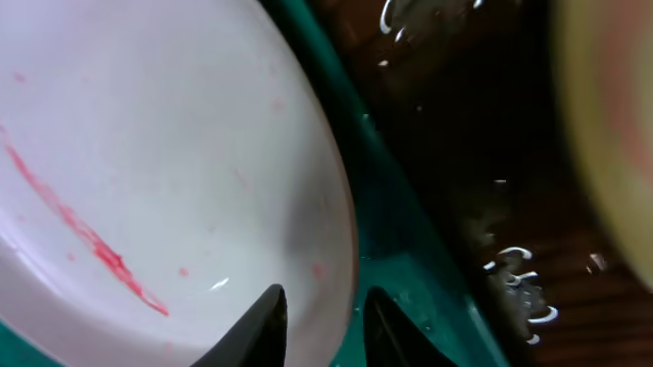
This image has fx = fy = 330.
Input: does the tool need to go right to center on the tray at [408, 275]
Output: Yes.
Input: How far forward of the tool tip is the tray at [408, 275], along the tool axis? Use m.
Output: Approximately 0.013 m.
